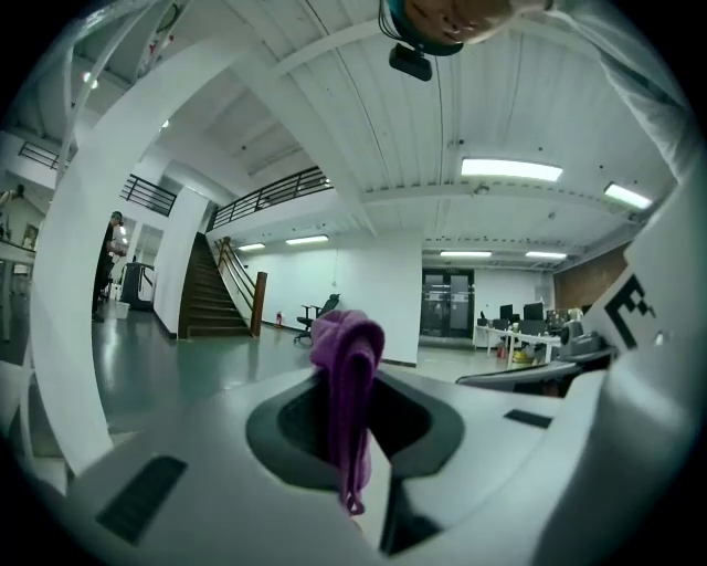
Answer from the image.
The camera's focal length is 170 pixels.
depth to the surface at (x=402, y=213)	2.9 m
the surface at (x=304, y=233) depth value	4.1 m
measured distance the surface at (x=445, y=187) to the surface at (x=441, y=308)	3.9 m
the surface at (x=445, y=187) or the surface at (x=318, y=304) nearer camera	the surface at (x=445, y=187)
